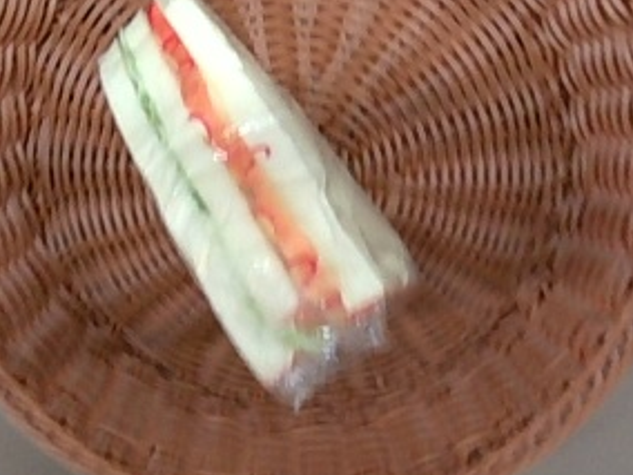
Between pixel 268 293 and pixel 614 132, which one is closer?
pixel 268 293

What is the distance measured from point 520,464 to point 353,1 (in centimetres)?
19.4

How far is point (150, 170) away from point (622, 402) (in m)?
0.248

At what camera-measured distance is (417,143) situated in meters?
0.351

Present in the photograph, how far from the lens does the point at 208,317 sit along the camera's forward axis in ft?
1.223

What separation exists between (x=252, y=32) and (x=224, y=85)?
2.37 inches

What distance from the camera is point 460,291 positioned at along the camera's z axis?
0.369m

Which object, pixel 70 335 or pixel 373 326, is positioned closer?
pixel 373 326

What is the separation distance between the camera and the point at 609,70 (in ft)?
1.047

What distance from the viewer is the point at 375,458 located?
0.369 m

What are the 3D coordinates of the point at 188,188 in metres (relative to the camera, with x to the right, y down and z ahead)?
(-0.041, -0.015, 0.282)

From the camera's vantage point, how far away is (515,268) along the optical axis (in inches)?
14.39

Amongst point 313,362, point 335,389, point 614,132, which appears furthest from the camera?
point 335,389

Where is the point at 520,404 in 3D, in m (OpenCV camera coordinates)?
(0.084, 0.069, 0.352)

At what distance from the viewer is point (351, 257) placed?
0.823 feet

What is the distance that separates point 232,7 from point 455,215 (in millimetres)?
121

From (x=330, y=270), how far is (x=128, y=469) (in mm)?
156

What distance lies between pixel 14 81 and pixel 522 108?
0.199 meters

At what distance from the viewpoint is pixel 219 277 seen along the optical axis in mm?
266

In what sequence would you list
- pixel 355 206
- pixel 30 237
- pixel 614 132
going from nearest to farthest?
pixel 355 206
pixel 614 132
pixel 30 237

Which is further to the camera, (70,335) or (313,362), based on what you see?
(70,335)

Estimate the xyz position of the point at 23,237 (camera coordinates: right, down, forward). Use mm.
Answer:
(-120, 0, 356)

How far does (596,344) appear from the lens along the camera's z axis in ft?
1.102
